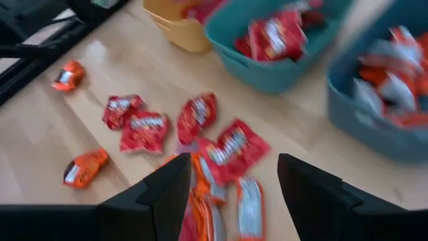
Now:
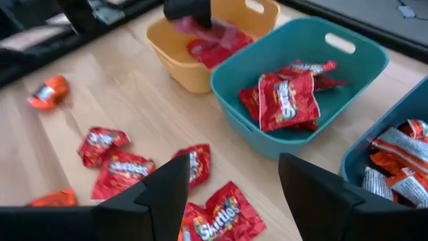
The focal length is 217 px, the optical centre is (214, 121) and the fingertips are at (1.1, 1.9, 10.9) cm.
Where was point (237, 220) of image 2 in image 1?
[246, 147]
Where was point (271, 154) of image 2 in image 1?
[268, 87]
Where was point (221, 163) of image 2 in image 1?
[225, 104]
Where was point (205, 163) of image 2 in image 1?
[212, 107]
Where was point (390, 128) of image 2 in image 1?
[374, 41]
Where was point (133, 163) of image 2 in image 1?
[150, 118]
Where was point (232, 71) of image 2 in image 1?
[225, 22]
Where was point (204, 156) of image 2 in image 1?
[210, 101]
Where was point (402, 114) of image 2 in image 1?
[382, 27]
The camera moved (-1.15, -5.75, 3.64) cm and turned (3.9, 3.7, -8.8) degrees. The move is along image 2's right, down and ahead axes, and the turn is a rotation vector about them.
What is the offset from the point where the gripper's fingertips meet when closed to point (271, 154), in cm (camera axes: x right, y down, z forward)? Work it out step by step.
In image 1: (268, 87)
Lens distortion: small
Corrected for the turn = (268, 87) rotated by (-3.9, -3.7, 8.8) degrees = (256, 110)
Disparity in y = 110 - 154 = -44 px
Pixels from centre = 110 - 121 = -11 px
Depth = (focal length * move down - pixels from centre * move ahead) / disparity = (217 * (-5.75) - (-11) * 3.64) / (-44) = (-1247.75 - (-40.04)) / (-44) = -1207.71 / (-44) = 27.4 cm
Right of the camera = (x - centre x) * depth / focal length = (271 - 214) * 27.4 / 217 = 7.2 cm
Down from the camera = (y - centre y) * depth / focal length = (154 - 121) * 27.4 / 217 = 4.2 cm
From the fingertips = (right, down, depth) - fingertips = (7.2, 4.2, 27.4) - (1.1, 1.9, 10.9) = (6.1, 2.3, 16.5) cm
Between the fingers? no
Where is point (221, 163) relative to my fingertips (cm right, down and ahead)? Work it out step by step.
In image 1: (225, 104)
Lens distortion: small
Corrected for the turn = (225, 104) rotated by (-3.9, -3.7, 8.8) degrees = (212, 120)
Disparity in y = 120 - 163 = -43 px
Pixels from centre = 120 - 121 = -1 px
Depth = (focal length * move down - pixels from centre * move ahead) / disparity = (217 * (-5.75) - (-1) * 3.64) / (-43) = (-1247.75 - (-3.64)) / (-43) = -1244.11 / (-43) = 28.9 cm
Right of the camera = (x - centre x) * depth / focal length = (221 - 214) * 28.9 / 217 = 0.9 cm
Down from the camera = (y - centre y) * depth / focal length = (163 - 121) * 28.9 / 217 = 5.6 cm
From the fingertips = (right, down, depth) - fingertips = (0.9, 5.6, 28.9) - (1.1, 1.9, 10.9) = (-0.2, 3.7, 18.0) cm
Between the fingers? no
